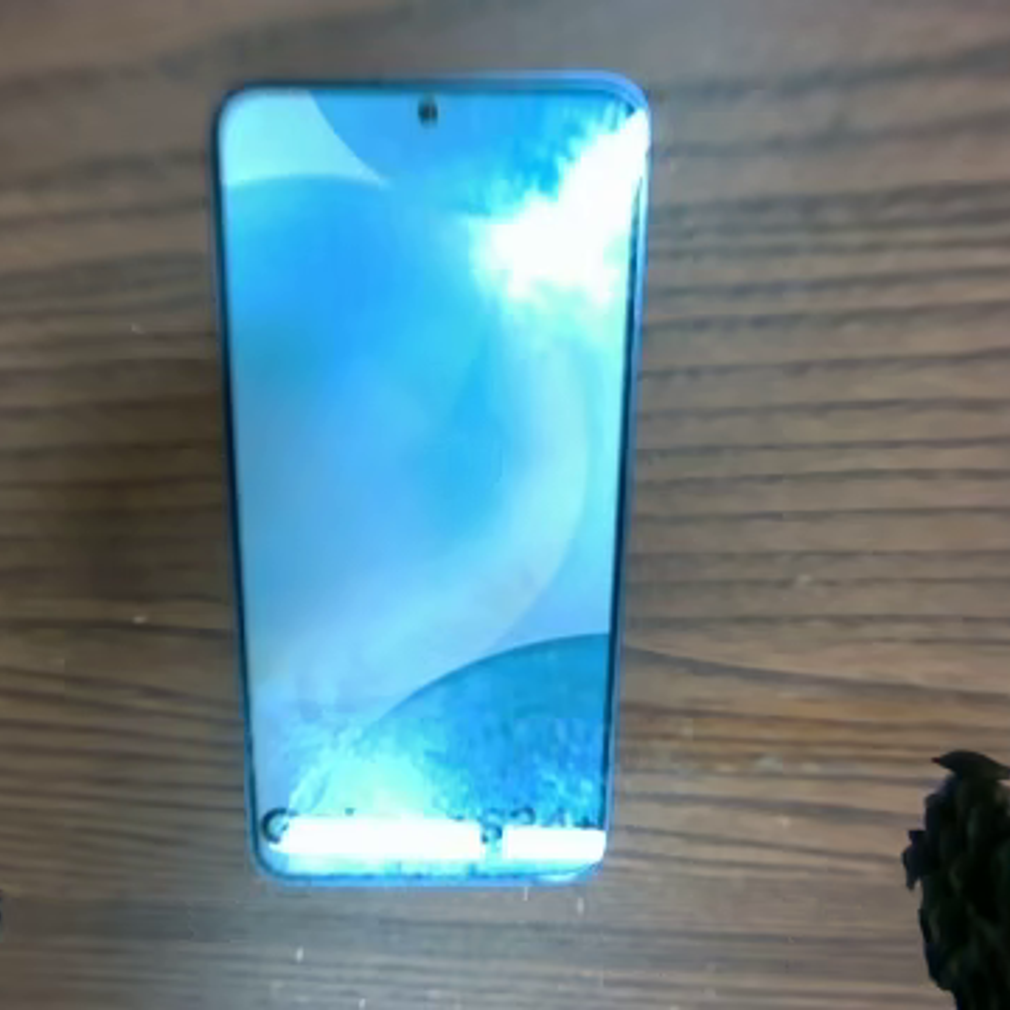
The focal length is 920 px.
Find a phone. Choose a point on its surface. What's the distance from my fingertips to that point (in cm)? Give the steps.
Where the fingertips would meet: at (417, 829), depth ~ 9.5 cm
Phone: at (433, 200), depth ~ 16.0 cm
Forward = object depth - fingertip depth = 16.0 - 9.5 = 6.5 cm
Right of the fingertips ~ 0.2 cm
Down from the fingertips ~ -8.7 cm
Straight-line distance = sqrt(forward**2 + right**2 + down**2) = sqrt(6.5**2 + 0.2**2 + (-8.7)**2) = 10.9 cm
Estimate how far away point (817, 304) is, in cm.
17.3
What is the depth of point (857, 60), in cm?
16.2
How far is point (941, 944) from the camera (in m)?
0.092
